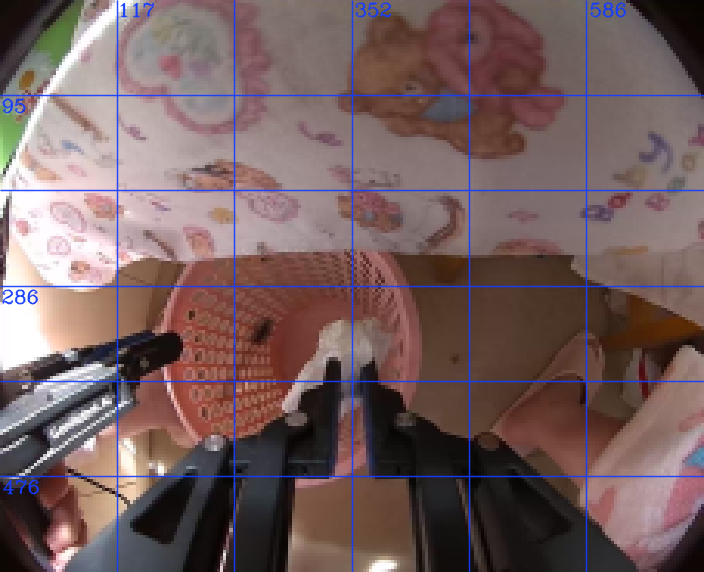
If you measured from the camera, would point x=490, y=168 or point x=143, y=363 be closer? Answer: Point x=490, y=168.
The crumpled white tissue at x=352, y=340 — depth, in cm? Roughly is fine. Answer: 13 cm.
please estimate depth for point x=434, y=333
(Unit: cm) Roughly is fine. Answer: 40 cm.
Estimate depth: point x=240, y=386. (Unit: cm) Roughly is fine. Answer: 30 cm.
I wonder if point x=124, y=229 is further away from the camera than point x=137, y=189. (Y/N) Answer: Y.
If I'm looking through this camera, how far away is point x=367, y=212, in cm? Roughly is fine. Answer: 9 cm.
